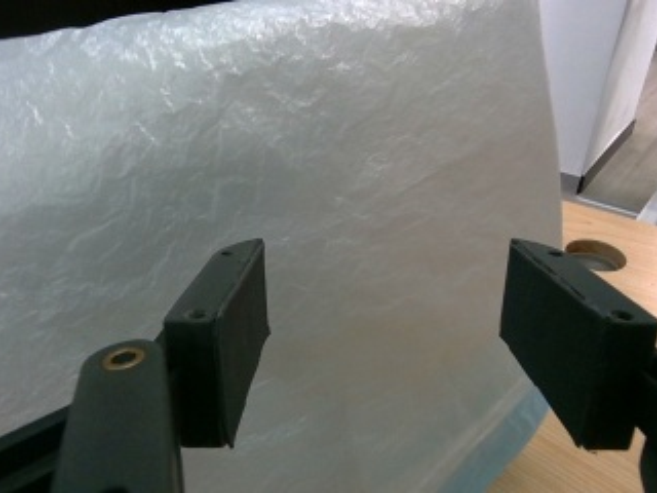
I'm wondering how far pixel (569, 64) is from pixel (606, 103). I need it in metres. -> 0.23 meters
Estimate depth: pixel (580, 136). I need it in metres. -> 1.60 meters
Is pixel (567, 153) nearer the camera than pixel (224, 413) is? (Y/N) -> N
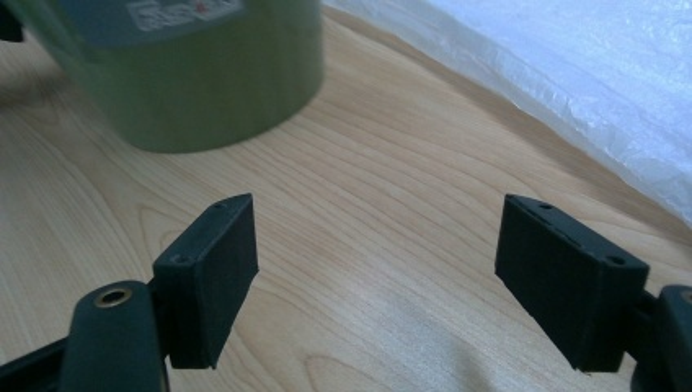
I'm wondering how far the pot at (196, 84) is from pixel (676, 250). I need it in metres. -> 0.23 meters
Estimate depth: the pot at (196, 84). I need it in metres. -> 0.19 meters
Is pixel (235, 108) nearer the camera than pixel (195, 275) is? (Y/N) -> N
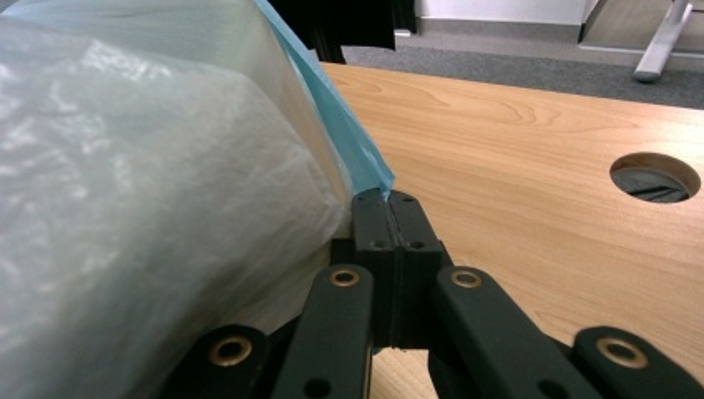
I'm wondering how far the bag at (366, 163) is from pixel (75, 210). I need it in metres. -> 0.08 meters
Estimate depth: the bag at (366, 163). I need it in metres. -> 0.12 meters
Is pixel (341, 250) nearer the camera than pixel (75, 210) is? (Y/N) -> N
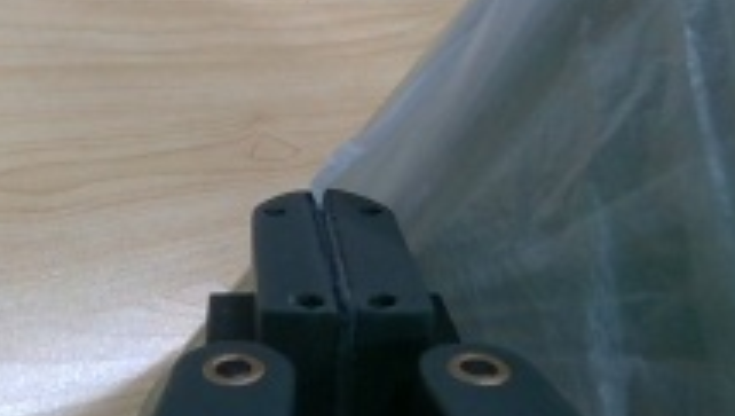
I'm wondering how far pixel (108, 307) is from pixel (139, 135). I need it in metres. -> 0.08 meters
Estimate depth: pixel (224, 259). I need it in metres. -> 0.28 meters
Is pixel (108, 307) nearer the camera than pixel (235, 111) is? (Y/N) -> Y
